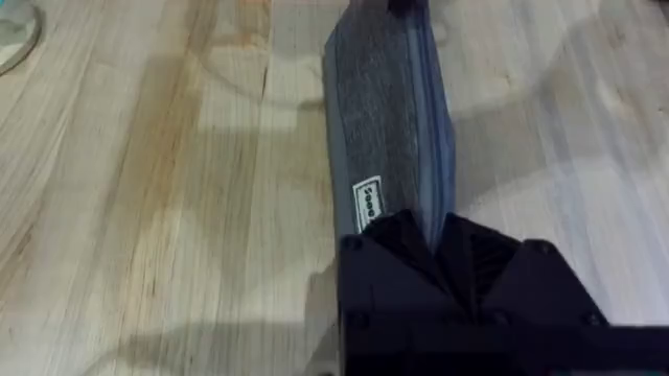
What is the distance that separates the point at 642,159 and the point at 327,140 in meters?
0.260

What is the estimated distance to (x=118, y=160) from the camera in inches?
10.57

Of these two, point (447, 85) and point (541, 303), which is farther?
point (447, 85)

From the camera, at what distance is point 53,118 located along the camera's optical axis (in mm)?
276

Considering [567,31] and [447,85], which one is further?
[567,31]

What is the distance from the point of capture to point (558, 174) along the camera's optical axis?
0.983ft

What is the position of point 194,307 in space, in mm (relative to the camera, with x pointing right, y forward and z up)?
(-84, 235, -71)

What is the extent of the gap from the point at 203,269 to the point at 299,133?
121mm

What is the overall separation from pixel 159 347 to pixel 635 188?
36.3 centimetres

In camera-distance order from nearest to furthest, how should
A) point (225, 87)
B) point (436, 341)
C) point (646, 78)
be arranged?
point (436, 341)
point (225, 87)
point (646, 78)

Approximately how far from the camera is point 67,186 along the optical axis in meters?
0.257

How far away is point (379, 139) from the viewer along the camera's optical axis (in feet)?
0.701

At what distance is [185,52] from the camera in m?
0.310

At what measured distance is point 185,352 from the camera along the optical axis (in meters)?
0.225

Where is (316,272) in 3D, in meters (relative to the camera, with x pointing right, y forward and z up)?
(-0.010, 0.251, -0.053)

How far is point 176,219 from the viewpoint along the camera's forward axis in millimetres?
256

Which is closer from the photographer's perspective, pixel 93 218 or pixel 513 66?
pixel 93 218

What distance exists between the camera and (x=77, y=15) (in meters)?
0.315

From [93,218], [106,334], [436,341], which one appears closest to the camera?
[436,341]

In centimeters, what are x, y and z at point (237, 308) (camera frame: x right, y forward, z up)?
(-5.8, 23.7, -7.3)

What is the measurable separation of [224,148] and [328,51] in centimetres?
11.3

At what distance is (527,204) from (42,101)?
1.208 ft

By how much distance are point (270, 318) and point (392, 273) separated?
0.441 ft
